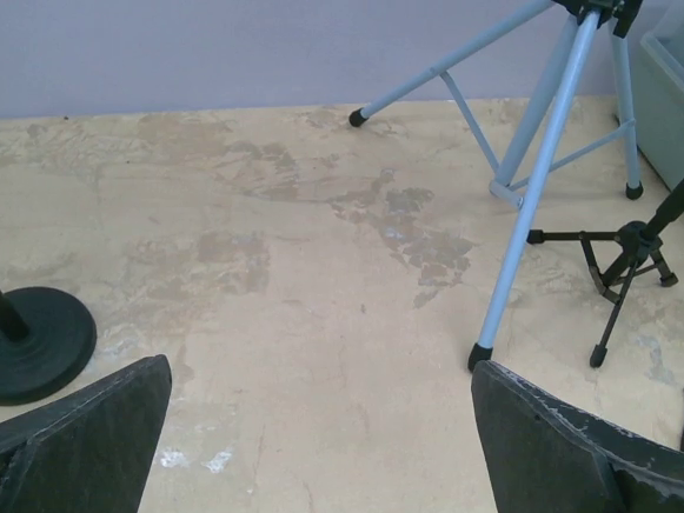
gripper stays still: does the black mic tripod at <638, 240> need to go right to line up with it? Reply YES or NO.
Answer:
NO
Can you tell me whether the light-blue stand leg at <586, 30> is more than 20 cm from the gripper's fingertips in a straight line? Reply YES or NO.
Answer:
YES
To bring the black mic tripod at <638, 240> over to the light-blue stand leg at <586, 30>, does the robot need to move it down or up in the image?
Answer:
up
Looking at this image, if the gripper moves 66 cm forward, will the fingertips travel beyond the black mic tripod at <638, 240>? Reply YES or NO.
Answer:
YES
